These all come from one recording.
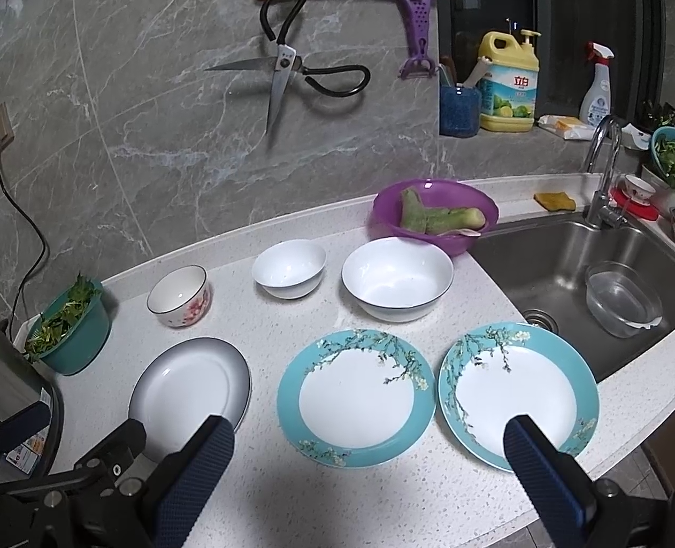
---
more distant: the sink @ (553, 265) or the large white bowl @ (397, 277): the sink
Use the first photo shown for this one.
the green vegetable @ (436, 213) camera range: 0.547 m
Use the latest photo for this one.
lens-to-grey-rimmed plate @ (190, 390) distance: 0.393 m
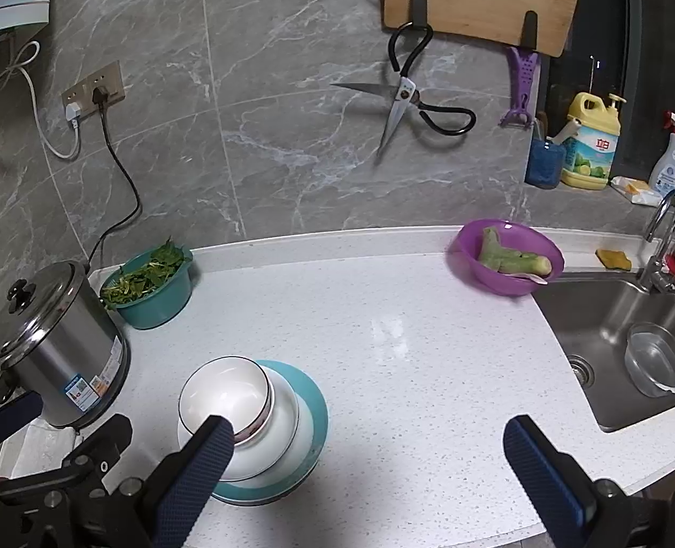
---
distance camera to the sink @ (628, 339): 0.588 m
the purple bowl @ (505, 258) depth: 0.559 m
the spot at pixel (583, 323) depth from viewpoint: 0.675 m
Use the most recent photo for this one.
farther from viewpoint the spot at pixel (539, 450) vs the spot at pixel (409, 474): the spot at pixel (409, 474)
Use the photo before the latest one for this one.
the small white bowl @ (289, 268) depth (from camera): 0.551 m
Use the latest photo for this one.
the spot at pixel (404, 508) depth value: 0.287 m
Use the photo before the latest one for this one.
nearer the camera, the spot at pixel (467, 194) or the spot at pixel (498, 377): the spot at pixel (498, 377)
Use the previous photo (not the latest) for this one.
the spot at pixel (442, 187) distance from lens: 0.585 m
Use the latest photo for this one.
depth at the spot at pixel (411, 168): 0.572 m
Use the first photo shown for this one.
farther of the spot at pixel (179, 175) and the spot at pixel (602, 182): the spot at pixel (602, 182)
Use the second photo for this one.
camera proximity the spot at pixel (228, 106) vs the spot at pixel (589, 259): the spot at pixel (228, 106)
